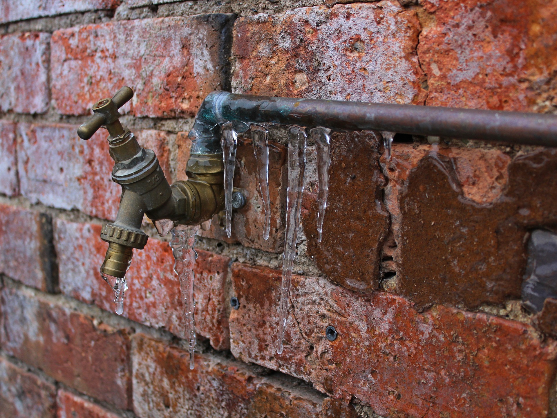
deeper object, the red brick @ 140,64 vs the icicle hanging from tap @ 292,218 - the red brick
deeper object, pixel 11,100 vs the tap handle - pixel 11,100
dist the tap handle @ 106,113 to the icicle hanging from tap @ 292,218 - 161 mm
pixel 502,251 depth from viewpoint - 523 mm
